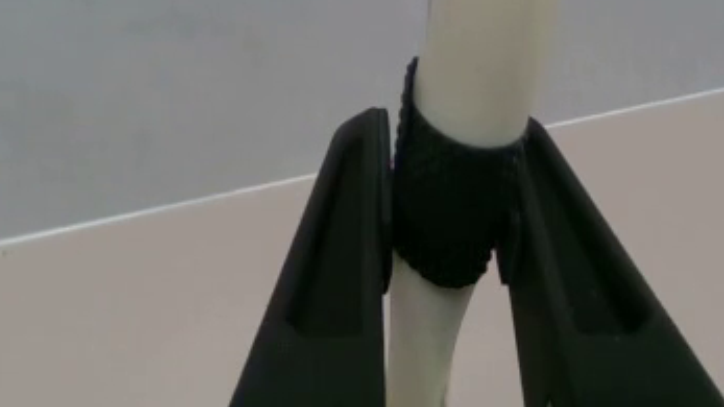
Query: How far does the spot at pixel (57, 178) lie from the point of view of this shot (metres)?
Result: 0.535m
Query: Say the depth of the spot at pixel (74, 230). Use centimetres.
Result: 56.6cm
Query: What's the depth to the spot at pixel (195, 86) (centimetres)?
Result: 53.1cm
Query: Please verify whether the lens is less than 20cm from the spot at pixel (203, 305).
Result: No
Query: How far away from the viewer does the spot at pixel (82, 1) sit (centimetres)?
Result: 45.9cm
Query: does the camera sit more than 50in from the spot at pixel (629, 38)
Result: No
